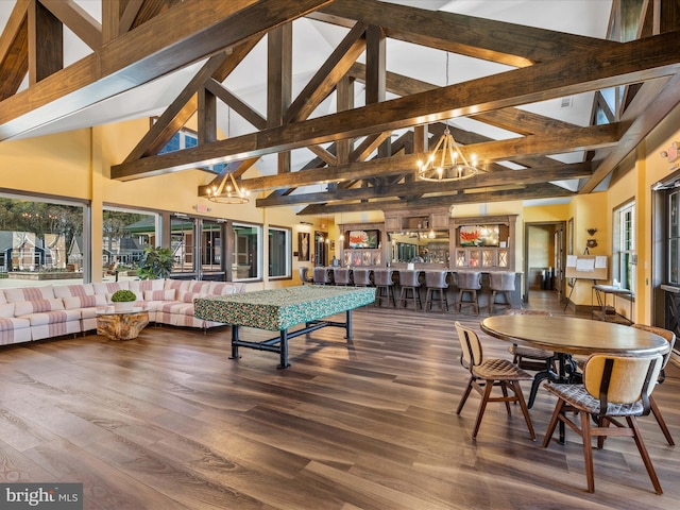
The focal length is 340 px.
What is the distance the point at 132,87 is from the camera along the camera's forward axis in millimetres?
2902

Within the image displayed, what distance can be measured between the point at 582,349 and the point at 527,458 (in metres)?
0.82

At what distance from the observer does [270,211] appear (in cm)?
1092

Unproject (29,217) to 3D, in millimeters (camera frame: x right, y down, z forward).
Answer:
(-5488, -666, 6012)

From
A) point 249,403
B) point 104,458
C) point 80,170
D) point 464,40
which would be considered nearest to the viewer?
point 104,458

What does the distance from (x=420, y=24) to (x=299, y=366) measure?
428 centimetres

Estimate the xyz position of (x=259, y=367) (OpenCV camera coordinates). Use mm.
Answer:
(-965, 1348, 4094)

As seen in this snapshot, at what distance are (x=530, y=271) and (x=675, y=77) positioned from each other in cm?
1213

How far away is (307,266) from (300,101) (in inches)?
333

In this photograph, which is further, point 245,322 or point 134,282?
point 134,282

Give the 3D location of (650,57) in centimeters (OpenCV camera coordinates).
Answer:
(248, -158, 272)

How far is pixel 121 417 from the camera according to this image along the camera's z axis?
281cm

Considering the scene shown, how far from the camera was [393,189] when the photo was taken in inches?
334

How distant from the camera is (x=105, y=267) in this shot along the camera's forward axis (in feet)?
23.1

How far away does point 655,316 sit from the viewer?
4.61 meters

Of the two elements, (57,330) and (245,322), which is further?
(57,330)

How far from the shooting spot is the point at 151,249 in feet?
23.4

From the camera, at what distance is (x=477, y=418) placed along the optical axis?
100.0 inches

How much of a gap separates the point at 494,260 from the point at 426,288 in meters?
2.23

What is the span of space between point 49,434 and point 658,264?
6.90 m

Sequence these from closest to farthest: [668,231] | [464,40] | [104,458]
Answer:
1. [104,458]
2. [464,40]
3. [668,231]

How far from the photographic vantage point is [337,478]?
2.05 meters

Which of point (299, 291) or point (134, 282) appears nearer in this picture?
point (299, 291)
